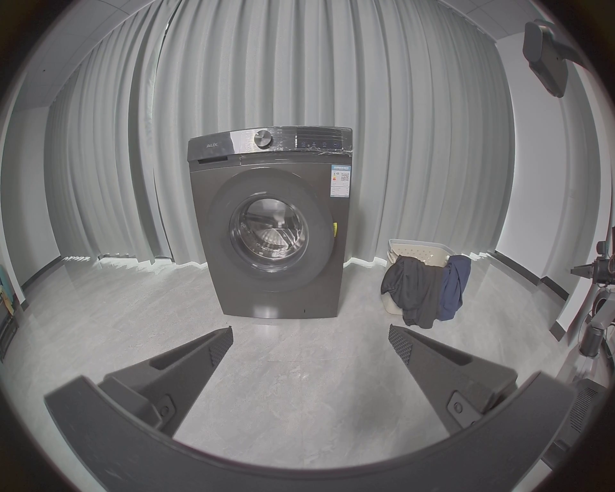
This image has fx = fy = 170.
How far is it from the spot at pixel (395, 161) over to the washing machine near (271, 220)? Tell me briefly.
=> About 102.7cm, straight-line.
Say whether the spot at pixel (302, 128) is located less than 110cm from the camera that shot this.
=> Yes
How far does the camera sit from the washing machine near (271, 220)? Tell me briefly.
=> About 62.1cm from the camera.
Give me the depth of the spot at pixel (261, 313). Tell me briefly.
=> Roughly 78.2cm.
